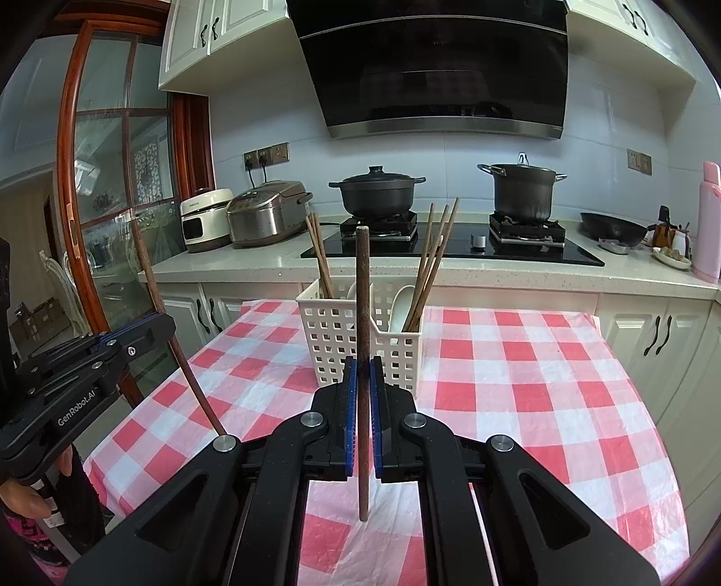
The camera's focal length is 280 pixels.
Relative to point (545,320), point (167,142) is further back by 56.0 cm.
From the look of it, point (240,122) is 110.3 cm from the camera.
In this image, the depth of point (417,299) is roughly 34.7 cm.
Point (559,287) lies at roughly 48.8 cm from the camera.
Point (545,182) has a depth from the camera of 60.7 cm.
